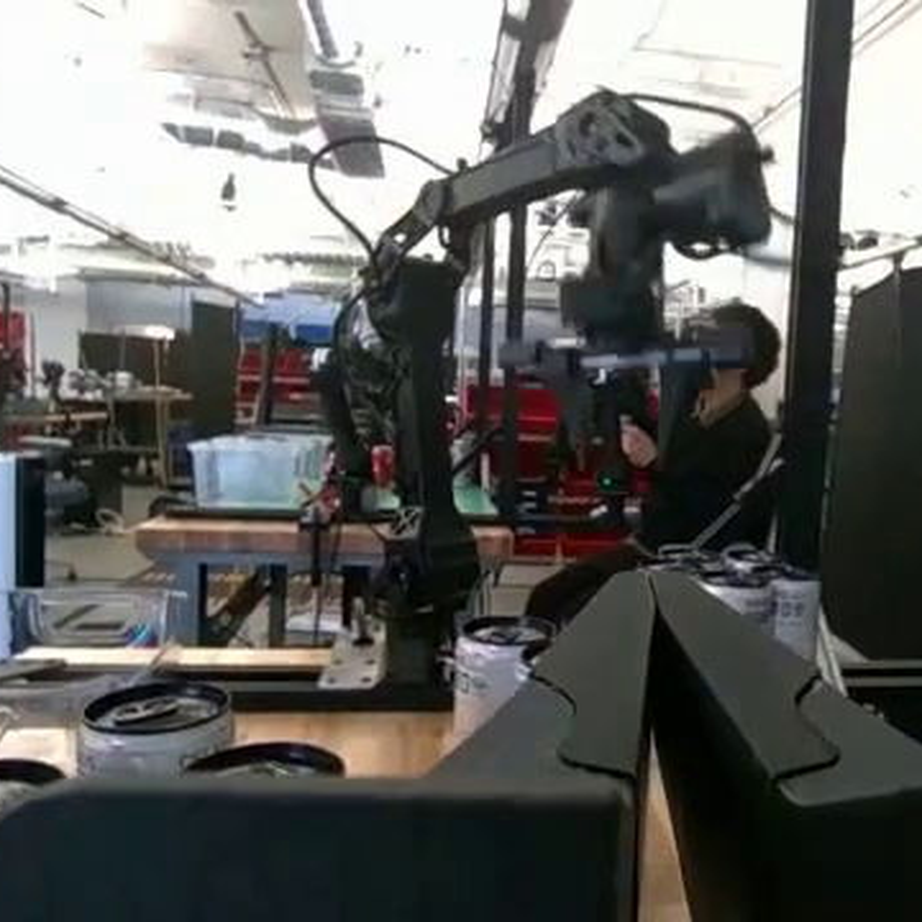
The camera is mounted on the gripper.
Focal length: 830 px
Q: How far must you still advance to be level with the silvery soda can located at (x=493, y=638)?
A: 30 cm
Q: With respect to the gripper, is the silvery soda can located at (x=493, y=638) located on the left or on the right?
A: left
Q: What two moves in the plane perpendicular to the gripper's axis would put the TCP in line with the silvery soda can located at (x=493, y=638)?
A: left by 6 cm, down by 19 cm
